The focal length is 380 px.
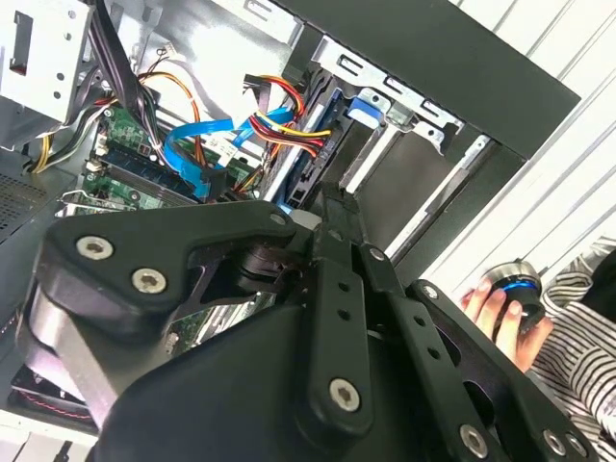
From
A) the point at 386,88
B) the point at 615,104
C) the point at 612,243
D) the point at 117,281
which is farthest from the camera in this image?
the point at 612,243

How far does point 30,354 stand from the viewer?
76 mm

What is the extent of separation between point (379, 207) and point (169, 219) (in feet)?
0.840

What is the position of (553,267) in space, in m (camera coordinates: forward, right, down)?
(0.455, 0.298, 0.046)

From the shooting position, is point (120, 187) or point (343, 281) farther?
point (120, 187)

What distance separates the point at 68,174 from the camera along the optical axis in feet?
1.245

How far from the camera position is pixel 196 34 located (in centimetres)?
31.8

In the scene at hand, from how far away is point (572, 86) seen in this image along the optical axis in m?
0.343

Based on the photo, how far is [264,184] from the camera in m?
0.284

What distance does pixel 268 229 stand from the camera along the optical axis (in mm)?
106

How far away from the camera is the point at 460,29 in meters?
0.162

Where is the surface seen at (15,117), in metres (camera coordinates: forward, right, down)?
(0.217, -0.167, -0.064)

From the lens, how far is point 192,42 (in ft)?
1.054

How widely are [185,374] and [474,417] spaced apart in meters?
0.053

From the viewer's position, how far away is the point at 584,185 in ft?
1.299

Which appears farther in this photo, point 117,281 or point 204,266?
point 204,266

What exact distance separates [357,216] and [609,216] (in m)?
0.417

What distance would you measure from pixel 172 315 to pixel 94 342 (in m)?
0.013

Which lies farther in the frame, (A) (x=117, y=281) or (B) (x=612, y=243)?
(B) (x=612, y=243)

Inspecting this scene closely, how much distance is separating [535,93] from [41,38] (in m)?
0.231

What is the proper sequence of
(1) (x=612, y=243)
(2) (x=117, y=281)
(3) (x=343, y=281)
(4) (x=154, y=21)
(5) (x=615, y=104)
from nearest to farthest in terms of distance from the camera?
(2) (x=117, y=281), (3) (x=343, y=281), (4) (x=154, y=21), (5) (x=615, y=104), (1) (x=612, y=243)

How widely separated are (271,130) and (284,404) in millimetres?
170

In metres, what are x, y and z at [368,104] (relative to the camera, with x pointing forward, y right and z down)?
(0.197, 0.032, -0.065)
